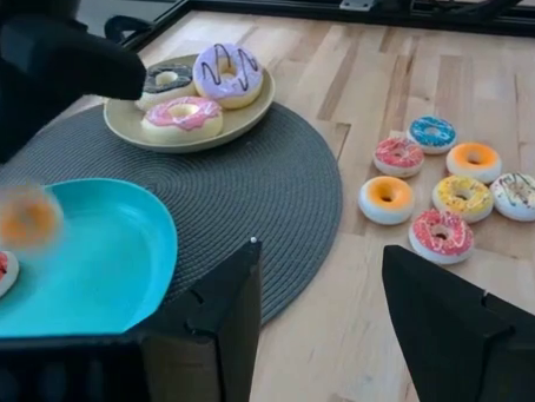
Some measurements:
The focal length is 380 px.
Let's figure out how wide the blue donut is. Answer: 0.046 m
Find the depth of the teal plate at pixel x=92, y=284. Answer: 0.297 m
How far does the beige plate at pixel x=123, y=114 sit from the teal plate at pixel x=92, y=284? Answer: 0.222 m
